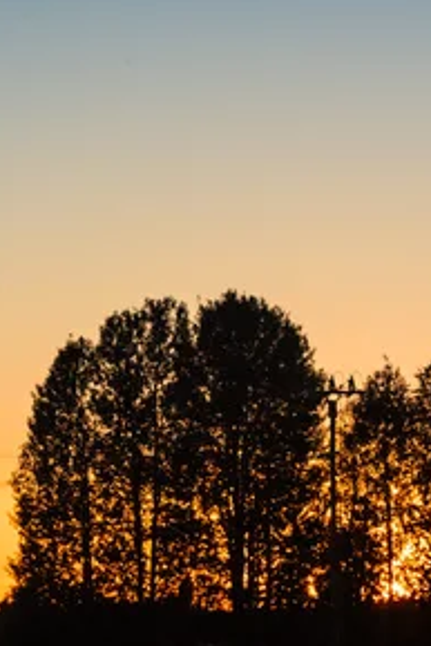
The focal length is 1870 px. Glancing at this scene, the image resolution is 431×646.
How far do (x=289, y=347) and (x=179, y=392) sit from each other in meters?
4.90

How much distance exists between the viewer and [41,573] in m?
77.7

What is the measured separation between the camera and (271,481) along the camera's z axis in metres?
75.4

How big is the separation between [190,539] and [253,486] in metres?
3.26

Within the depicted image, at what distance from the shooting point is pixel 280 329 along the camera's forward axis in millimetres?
78092

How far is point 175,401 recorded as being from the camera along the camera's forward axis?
77257 mm

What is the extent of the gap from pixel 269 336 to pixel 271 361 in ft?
3.77

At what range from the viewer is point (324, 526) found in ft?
250

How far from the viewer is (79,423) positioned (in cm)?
7899

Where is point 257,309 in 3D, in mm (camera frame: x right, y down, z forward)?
(1765, -555, 78203)

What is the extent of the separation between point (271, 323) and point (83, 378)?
27.5 ft

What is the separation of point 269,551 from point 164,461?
5597mm

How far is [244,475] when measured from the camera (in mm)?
75572

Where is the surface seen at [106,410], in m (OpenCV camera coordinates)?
(-4.58, 3.64, 78.66)

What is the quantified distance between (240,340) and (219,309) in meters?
1.81

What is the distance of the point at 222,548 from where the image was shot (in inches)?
2955

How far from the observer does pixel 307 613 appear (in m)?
75.6

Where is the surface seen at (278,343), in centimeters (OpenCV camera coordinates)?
(258, 83, 7769)
